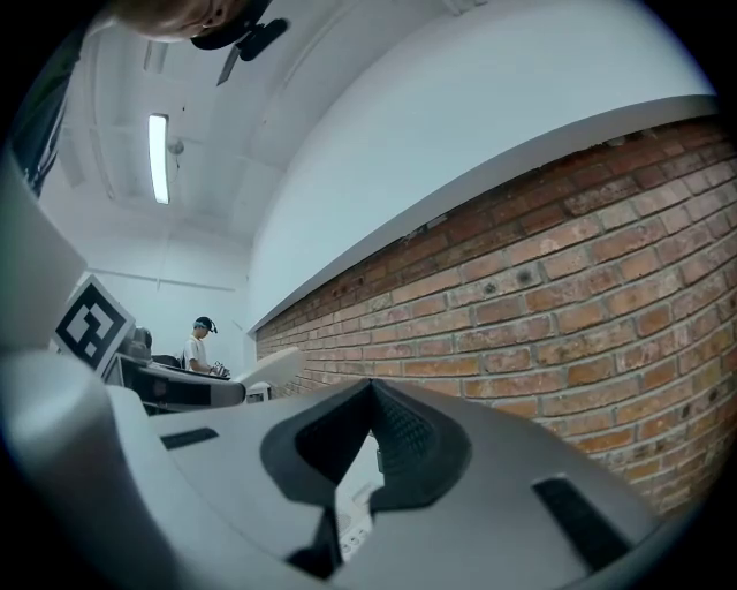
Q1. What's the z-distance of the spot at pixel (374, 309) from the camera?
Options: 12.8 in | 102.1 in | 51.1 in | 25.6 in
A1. 25.6 in

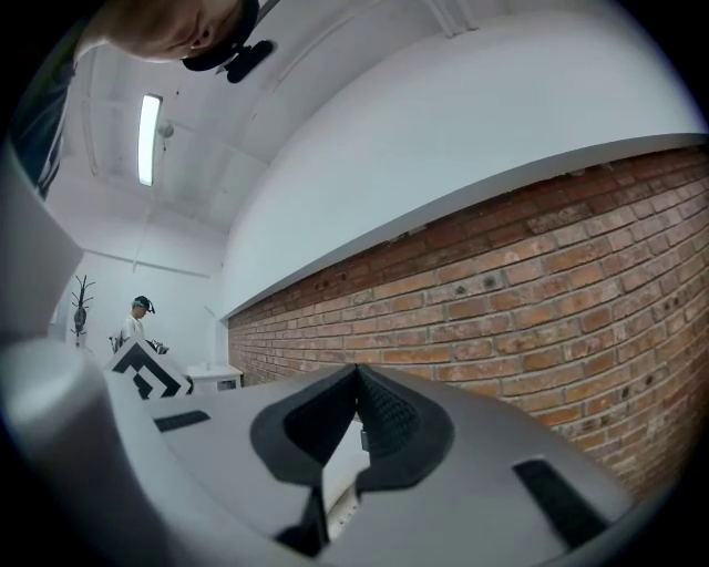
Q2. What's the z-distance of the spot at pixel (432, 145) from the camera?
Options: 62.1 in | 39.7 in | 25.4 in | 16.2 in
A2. 16.2 in

